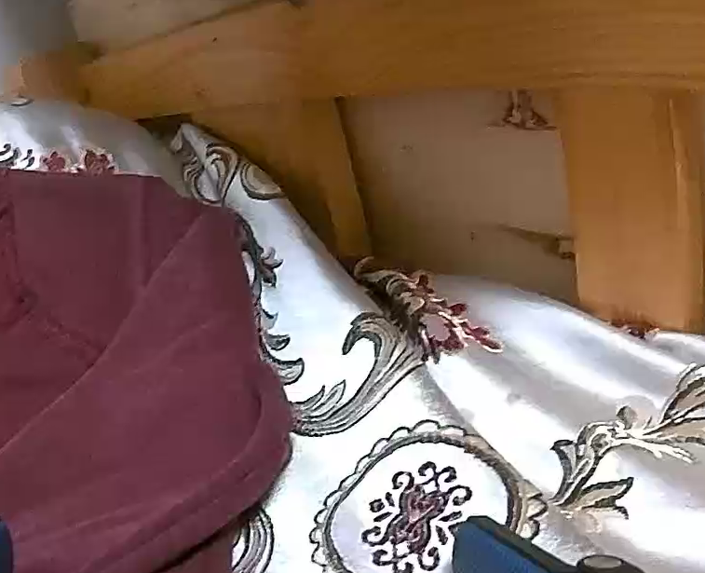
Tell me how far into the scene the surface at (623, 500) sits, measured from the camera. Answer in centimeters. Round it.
approximately 19 cm

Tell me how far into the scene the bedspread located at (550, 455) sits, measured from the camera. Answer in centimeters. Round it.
approximately 21 cm

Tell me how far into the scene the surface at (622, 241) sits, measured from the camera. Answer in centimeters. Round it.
approximately 24 cm

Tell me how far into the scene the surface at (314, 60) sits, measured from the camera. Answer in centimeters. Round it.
approximately 32 cm

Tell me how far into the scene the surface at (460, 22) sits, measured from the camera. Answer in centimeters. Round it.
approximately 25 cm

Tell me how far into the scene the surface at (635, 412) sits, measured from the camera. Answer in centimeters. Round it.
approximately 23 cm

